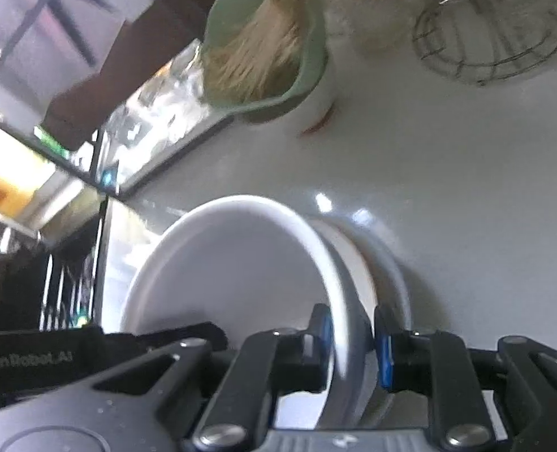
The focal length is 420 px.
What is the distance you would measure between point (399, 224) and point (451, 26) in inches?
9.08

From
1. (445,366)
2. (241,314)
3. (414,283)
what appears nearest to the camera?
(445,366)

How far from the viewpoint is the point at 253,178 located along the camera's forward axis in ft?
1.524

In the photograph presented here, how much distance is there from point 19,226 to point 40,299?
0.175 m

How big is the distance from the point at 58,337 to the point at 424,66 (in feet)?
1.294

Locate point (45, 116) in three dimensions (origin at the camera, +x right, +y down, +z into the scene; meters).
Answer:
(-0.342, -0.150, 0.520)

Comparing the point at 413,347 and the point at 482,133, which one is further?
the point at 482,133

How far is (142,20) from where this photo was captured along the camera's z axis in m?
0.417

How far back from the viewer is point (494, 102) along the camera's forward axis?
1.049 ft

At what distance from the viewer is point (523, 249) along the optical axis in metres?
0.261

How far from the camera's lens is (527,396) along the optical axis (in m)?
0.061

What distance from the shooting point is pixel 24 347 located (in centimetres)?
11.6

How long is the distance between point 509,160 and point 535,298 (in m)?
0.115

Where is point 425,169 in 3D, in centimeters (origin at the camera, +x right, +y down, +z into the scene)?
(12.5, -4.9, 33.7)

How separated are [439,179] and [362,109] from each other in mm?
125

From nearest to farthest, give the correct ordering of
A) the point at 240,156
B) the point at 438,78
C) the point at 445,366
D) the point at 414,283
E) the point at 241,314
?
the point at 445,366, the point at 241,314, the point at 414,283, the point at 438,78, the point at 240,156

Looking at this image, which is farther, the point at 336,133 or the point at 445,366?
the point at 336,133

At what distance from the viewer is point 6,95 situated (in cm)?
43.6

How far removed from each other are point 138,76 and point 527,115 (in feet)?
1.518

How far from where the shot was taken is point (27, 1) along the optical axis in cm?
34.6

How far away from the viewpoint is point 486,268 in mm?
274

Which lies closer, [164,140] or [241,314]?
[241,314]

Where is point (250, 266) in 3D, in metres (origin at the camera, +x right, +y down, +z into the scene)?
(-0.012, 0.017, 0.175)
